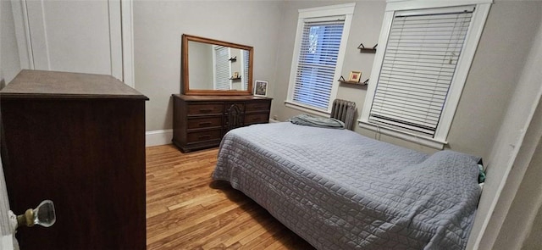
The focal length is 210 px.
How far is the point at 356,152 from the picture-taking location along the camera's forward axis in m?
1.89

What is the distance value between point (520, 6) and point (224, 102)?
123 inches

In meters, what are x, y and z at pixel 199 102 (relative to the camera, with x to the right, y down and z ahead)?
(-0.92, -0.28, 2.74)

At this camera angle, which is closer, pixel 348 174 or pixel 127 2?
pixel 348 174

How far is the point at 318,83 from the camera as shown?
3.44 m

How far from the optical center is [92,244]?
867 millimetres

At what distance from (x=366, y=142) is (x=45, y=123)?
91.4 inches

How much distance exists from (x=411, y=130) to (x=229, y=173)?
2164 millimetres

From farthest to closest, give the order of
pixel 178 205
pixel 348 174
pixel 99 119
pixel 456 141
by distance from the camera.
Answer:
pixel 456 141, pixel 178 205, pixel 348 174, pixel 99 119

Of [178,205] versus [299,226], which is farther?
[178,205]

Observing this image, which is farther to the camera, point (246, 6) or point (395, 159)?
point (246, 6)

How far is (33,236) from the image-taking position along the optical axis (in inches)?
29.4

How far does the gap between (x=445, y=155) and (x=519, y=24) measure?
1.39 metres

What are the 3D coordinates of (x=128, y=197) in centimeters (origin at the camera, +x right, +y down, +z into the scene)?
(-61, 31, 91)

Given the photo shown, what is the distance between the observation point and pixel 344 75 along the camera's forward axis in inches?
121

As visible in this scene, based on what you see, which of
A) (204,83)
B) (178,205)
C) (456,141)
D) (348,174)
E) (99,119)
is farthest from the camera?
(204,83)

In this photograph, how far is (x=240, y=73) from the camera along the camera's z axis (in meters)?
3.47

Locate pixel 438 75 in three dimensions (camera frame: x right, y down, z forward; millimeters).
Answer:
(1818, -534, 2305)

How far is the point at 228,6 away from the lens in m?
3.08

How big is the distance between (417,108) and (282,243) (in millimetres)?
2158

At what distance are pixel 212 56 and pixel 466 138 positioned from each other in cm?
319

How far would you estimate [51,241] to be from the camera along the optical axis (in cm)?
78

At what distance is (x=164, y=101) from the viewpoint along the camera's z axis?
112 inches
